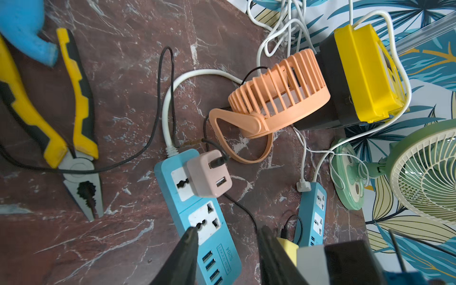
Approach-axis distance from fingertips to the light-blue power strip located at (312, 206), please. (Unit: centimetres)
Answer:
The approach-axis offset between the TCP and the light-blue power strip located at (312, 206) is 17.9 centimeters.
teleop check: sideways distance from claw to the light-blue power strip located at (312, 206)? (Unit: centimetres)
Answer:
With respect to the gripper tips, the lateral displacement of the light-blue power strip located at (312, 206) is 17.9 centimeters right.
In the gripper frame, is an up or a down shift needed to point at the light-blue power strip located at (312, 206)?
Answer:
For pointing at the light-blue power strip located at (312, 206), the required vertical shift in the gripper frame is down.
